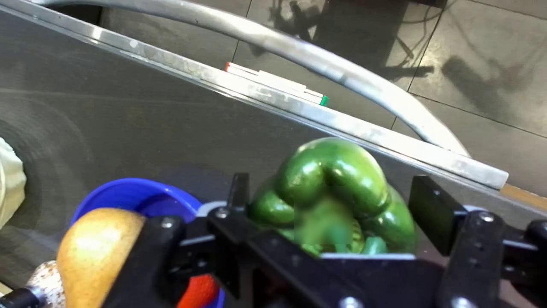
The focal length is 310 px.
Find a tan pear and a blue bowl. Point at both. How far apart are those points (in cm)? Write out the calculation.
Tan pear: pixel (98, 252), depth ≈ 21.6 cm
Blue bowl: pixel (133, 190), depth ≈ 24.7 cm
Offset across the image ≈ 4.0 cm
Depth offset = 24.7 - 21.6 = 3.1 cm
Straight-line distance = sqrt(offset across the image^2 + depth offset^2) = sqrt(4.0^2 + 3.1^2) = 5.1 cm
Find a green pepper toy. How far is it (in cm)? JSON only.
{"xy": [331, 167], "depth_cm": 13.8}
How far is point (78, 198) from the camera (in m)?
0.300
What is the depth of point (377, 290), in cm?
8.3
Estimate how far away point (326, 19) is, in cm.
107.5
